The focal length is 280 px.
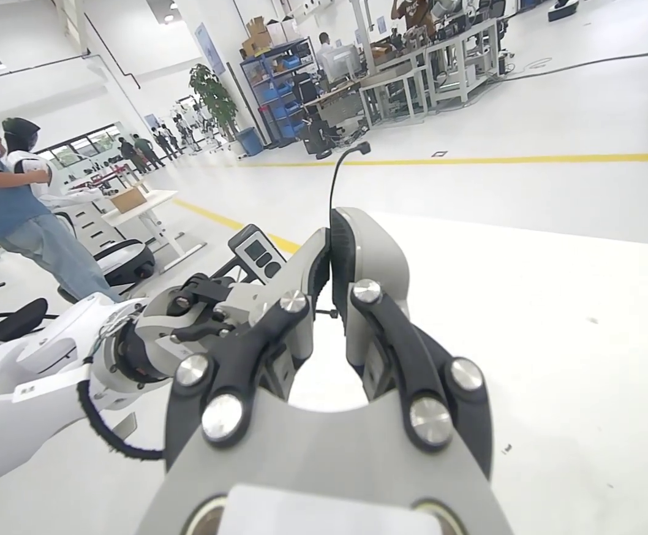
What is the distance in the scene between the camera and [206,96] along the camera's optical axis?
5029 millimetres

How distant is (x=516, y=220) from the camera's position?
1.511 metres

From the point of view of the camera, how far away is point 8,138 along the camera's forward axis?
6.008ft

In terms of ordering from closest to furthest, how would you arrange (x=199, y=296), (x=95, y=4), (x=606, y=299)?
(x=199, y=296)
(x=606, y=299)
(x=95, y=4)

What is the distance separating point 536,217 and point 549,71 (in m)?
3.168

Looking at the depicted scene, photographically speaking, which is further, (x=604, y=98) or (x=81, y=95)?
(x=81, y=95)

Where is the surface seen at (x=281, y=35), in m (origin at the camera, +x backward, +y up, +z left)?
(-4.383, 4.260, 0.780)

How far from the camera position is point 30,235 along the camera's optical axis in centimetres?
175.4

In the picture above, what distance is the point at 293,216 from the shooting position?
2594mm

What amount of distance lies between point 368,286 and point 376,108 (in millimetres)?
4821

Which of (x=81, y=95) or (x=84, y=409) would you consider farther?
(x=81, y=95)

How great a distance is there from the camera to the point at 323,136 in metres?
3.765

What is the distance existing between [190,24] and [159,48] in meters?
2.080

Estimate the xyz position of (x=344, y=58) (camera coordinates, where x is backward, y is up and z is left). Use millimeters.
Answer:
(-3696, 3204, -317)

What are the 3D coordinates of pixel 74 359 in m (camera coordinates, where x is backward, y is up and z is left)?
(-0.249, -0.074, 0.209)

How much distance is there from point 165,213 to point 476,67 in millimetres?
5186

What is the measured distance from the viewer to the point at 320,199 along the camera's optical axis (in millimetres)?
2690

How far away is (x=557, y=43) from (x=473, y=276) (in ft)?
18.446

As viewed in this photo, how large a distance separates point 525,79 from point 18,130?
17.231ft

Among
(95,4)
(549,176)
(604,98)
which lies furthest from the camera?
(95,4)

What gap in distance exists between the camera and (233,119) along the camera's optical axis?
209.89 inches

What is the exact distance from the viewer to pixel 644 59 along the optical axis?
241.5cm
